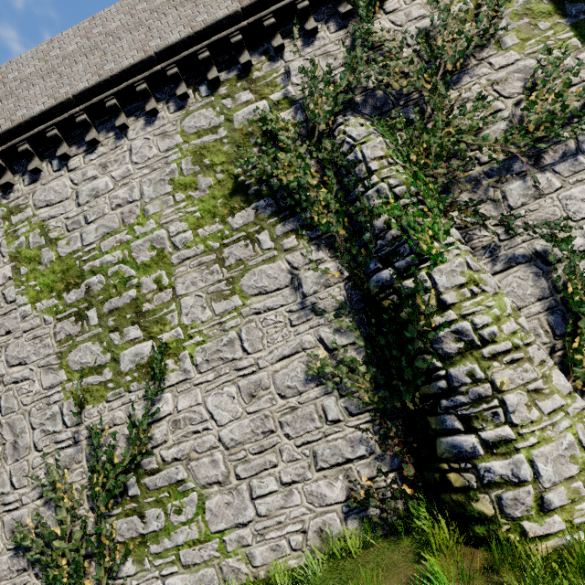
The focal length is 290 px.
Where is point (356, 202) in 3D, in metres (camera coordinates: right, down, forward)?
(1.47, -2.09, 6.79)

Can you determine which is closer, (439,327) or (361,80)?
(439,327)

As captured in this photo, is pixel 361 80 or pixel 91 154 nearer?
pixel 361 80

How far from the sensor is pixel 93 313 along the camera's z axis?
305 inches

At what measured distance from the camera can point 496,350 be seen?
5.07 metres

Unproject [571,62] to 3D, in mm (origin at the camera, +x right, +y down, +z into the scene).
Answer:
(6541, -5385, 6852)

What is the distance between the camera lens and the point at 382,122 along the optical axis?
270 inches

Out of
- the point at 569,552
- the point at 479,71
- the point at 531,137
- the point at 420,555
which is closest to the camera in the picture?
the point at 569,552

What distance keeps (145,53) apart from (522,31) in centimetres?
988

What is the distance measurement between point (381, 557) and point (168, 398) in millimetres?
5389

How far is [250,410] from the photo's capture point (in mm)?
6684

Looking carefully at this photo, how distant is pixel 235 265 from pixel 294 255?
1521 millimetres

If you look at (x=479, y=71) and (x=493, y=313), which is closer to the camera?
(x=493, y=313)

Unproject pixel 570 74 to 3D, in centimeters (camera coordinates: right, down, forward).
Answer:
(648, -507, 681)

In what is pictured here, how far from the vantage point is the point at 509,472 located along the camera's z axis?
4648mm

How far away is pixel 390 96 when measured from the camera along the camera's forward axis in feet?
24.4

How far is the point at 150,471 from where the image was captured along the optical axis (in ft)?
22.4

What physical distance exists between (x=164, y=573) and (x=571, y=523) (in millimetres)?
7715

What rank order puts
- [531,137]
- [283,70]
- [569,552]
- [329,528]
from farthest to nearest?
[283,70] > [531,137] > [329,528] > [569,552]

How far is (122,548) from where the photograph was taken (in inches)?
261

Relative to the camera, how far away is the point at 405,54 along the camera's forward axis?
757cm

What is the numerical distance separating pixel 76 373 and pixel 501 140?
11552 mm

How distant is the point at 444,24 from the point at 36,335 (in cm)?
1308
